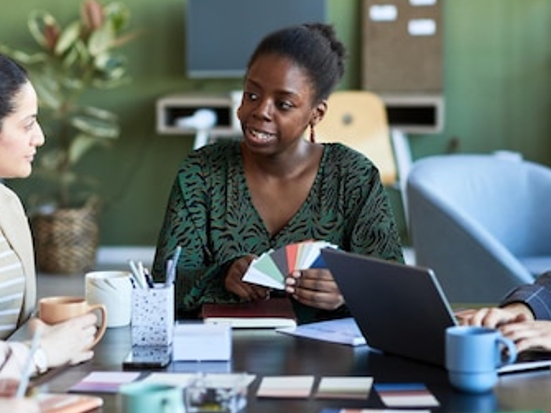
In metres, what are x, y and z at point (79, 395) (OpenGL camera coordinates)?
(-0.29, -0.28, -2.09)

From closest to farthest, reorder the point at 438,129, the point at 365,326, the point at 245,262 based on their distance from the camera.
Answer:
the point at 365,326 < the point at 245,262 < the point at 438,129

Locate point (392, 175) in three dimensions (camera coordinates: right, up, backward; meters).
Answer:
(0.58, 0.15, -6.97)

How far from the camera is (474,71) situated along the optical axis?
294 inches

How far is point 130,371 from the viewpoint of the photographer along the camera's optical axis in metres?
2.27

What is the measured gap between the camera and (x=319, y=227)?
3.09m

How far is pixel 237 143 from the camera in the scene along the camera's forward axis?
328 centimetres

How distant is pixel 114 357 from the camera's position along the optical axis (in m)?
2.38

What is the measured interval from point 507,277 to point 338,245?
3.91ft

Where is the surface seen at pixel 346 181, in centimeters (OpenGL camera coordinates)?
(16, 5, -312)

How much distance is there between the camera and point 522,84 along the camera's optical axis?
7459mm

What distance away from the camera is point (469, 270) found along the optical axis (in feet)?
13.9

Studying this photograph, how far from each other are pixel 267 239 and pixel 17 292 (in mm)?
569

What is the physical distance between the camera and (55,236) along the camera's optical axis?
7.23 metres

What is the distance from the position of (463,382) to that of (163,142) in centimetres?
566

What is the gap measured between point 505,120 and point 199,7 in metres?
1.73

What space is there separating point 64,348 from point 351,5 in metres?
5.38

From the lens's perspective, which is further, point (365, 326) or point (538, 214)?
point (538, 214)

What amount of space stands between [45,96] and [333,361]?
5.13m

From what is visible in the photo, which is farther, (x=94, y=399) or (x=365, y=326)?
(x=365, y=326)

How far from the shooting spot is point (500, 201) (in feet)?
15.7

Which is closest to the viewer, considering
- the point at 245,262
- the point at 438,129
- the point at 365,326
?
the point at 365,326

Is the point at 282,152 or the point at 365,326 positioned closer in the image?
the point at 365,326
